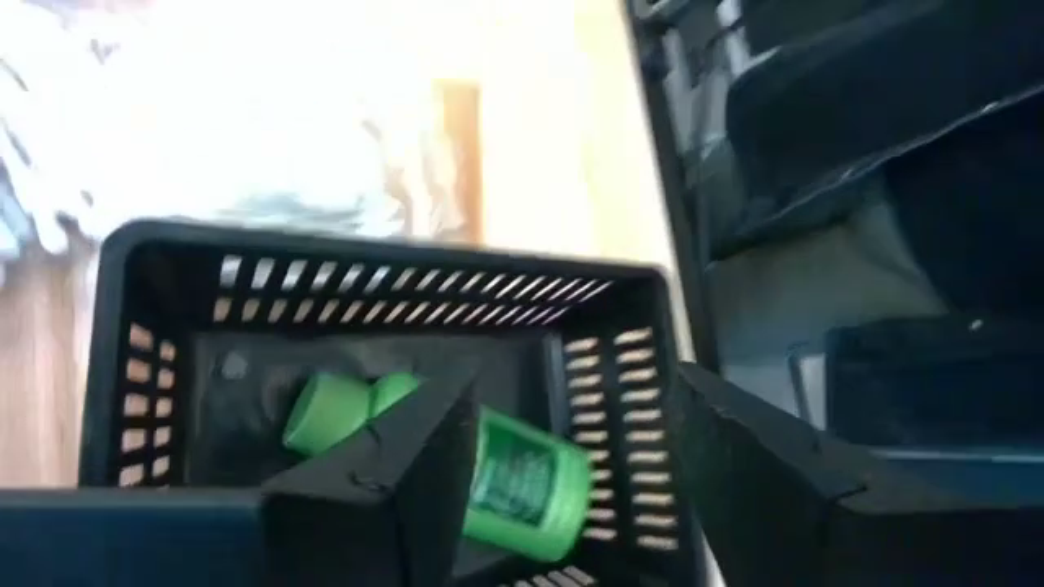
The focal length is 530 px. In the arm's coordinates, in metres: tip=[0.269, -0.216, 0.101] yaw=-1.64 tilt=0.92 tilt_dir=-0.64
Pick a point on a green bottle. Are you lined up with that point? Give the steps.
Green bottle: pixel (491, 475)
Where the gripper would land if lowered vertically: (405, 435)
Offset right in the image ≈ 0.019 m
Offset up in the image ≈ -0.014 m
Image right, in the arm's axes = (cos(yaw), sin(yaw)) = (cos(-1.64), sin(-1.64)) = (-0.069, -0.998)
Image up, in the arm's axes = (-sin(yaw), cos(yaw)) = (0.998, -0.069)
Move = offset right * image right + offset up * image up = 0.019 * (-0.069, -0.998) + (-0.014) * (0.998, -0.069) = (-0.015, -0.018) m
New position = tip + move = (0.269, -0.216) + (-0.015, -0.018) = (0.254, -0.234) m
Distance to move = sqrt((-0.015)^2 + (-0.018)^2) = 0.023 m
Lined up (within 0.02 m)? 0.023 >= 0.02, so no
